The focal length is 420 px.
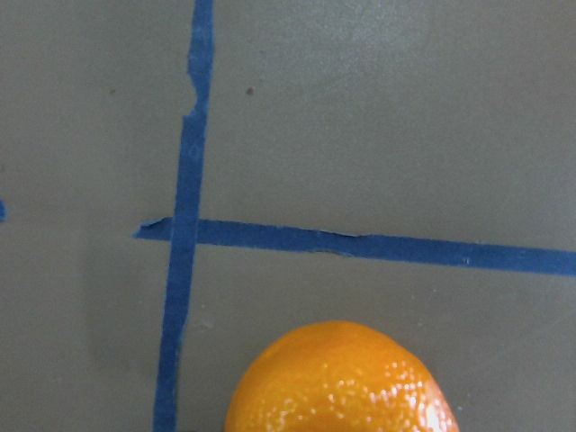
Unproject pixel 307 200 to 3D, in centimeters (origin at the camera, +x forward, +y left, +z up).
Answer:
(16.6, -0.7, 0.6)

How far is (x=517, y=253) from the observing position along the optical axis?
16.7 centimetres

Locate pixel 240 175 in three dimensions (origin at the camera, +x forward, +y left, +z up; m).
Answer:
(0.166, 0.019, 0.015)

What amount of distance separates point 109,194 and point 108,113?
0.106 ft

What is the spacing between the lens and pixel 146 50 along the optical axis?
0.166 m

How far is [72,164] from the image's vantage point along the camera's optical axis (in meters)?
0.165

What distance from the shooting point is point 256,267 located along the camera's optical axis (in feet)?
0.543

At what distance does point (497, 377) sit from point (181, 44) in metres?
0.184

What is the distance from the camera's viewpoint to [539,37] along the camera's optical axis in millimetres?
167

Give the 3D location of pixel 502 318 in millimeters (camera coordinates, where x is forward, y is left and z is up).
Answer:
(166, -85, -41)

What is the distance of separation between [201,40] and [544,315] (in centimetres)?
17.6

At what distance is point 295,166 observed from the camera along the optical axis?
166mm

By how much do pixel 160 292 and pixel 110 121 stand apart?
0.234ft

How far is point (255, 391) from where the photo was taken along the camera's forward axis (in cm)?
12.7

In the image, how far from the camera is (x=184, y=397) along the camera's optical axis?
0.165 metres

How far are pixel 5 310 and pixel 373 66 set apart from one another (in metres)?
0.176

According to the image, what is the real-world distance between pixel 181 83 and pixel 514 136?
0.135 metres

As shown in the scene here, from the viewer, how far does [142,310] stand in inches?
6.50
